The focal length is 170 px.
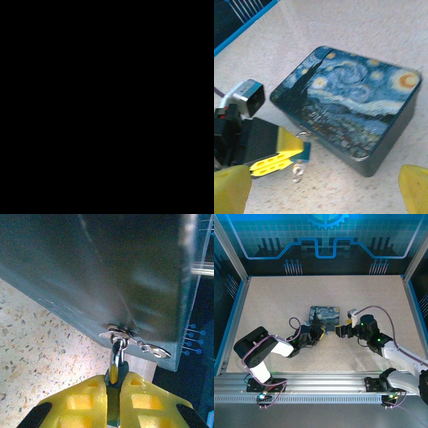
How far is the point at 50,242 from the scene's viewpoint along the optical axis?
4.4 cm

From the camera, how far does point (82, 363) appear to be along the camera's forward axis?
5.99 inches

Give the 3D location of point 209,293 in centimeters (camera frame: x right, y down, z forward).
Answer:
(42.1, -11.4, 69.6)

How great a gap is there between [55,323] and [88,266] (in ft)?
0.23

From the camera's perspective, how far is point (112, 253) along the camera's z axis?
41 mm

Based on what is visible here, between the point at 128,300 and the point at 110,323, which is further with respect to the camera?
the point at 110,323

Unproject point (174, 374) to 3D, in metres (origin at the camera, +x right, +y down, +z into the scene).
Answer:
(0.258, 0.203, 0.649)

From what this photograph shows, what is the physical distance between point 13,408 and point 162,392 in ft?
0.27

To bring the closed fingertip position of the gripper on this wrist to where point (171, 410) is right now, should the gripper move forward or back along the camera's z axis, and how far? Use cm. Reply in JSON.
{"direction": "back", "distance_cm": 3.5}

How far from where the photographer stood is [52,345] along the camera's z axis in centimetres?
11.3

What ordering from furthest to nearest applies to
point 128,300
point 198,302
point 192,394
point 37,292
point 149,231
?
point 198,302, point 192,394, point 37,292, point 128,300, point 149,231

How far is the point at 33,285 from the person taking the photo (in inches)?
2.92

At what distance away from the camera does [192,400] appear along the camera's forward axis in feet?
1.98

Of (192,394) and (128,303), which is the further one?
(192,394)

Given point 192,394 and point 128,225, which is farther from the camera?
point 192,394

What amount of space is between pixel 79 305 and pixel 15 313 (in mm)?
33

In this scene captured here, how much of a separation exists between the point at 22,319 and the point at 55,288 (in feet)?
0.11

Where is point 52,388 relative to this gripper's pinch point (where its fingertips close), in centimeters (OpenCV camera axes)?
(-4.2, 1.4, 3.0)

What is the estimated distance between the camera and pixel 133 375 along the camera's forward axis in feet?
0.28

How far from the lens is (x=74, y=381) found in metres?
0.15

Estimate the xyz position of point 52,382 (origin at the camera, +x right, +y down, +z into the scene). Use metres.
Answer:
(-0.038, 0.043, 0.122)

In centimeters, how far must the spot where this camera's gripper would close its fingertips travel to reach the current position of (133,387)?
2.1

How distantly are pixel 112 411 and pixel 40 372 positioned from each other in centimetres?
5.3

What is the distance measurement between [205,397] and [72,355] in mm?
634

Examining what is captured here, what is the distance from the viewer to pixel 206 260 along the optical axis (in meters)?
0.70

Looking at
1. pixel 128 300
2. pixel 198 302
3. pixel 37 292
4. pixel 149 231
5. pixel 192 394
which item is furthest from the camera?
pixel 198 302

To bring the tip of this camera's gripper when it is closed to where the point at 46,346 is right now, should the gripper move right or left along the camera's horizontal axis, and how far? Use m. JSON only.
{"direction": "left", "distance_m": 0.041}
